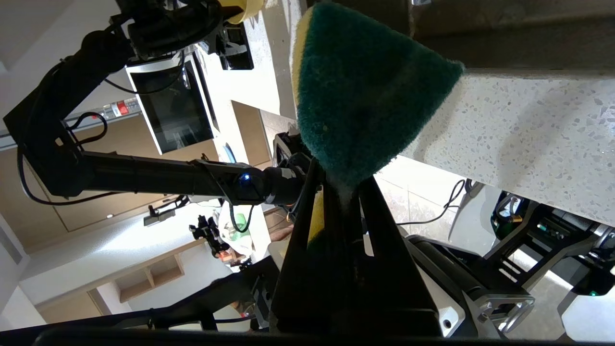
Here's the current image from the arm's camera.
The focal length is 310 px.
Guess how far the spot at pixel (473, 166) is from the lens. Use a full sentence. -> Looking through the camera, the spot at pixel (473, 166) is about 29.4 centimetres away.
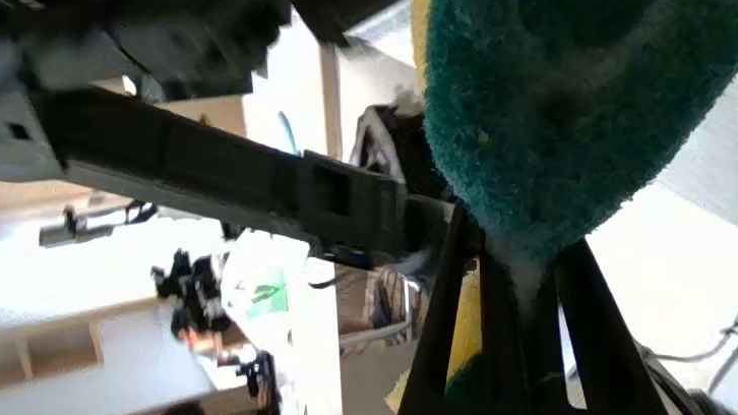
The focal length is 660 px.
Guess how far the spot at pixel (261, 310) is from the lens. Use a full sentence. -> Looking through the camera, the spot at pixel (261, 310) is about 183.4 centimetres away.
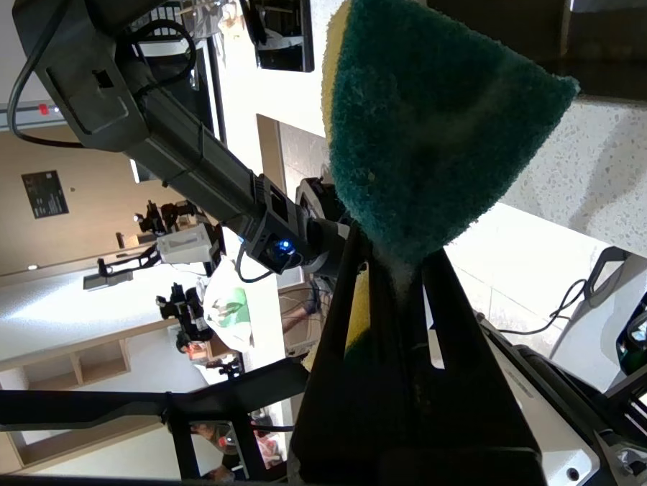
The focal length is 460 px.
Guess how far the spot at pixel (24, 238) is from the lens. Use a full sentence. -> Looking through the camera, the spot at pixel (24, 238) is about 320.6 centimetres away.
